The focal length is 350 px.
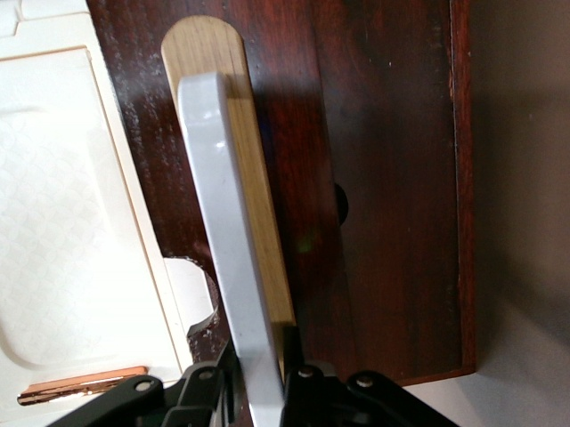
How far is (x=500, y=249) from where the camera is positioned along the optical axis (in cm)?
22.9

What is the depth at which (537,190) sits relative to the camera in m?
0.185

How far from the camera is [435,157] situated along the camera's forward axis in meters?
0.247

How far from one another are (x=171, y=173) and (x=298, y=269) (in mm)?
67

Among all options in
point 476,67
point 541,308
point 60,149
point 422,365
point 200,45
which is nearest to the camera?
point 200,45

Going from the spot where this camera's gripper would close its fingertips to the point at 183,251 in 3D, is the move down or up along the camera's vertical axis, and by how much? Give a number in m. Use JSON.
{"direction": "up", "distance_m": 0.038}

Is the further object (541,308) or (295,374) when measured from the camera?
(541,308)

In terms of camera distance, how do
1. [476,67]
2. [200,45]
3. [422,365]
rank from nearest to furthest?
[200,45] → [476,67] → [422,365]

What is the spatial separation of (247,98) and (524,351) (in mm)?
237

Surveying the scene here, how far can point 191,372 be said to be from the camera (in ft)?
0.388

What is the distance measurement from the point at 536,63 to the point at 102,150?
27.0cm

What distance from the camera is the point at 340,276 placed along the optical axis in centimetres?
15.3

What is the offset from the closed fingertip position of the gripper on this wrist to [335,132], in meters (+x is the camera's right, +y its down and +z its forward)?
(0.046, -0.113, 0.079)

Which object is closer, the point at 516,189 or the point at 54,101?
the point at 516,189

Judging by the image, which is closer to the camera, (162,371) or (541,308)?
(541,308)

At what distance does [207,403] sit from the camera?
9.8 cm

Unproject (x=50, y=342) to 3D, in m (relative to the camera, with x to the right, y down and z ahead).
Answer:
(-0.200, 0.105, 0.288)

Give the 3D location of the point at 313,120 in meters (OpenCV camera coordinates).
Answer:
(0.010, -0.038, 0.133)

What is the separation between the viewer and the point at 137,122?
0.131 metres

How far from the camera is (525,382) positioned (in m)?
0.228

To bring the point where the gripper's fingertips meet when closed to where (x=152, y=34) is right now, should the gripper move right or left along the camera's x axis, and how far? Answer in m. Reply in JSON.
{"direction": "left", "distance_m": 0.036}

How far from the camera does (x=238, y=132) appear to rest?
11.6 centimetres

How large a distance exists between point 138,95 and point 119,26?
0.93 inches

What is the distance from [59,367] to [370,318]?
0.267 meters

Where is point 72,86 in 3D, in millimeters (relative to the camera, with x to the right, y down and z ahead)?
(-147, -90, 234)

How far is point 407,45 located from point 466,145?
80mm

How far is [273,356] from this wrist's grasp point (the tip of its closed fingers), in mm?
41
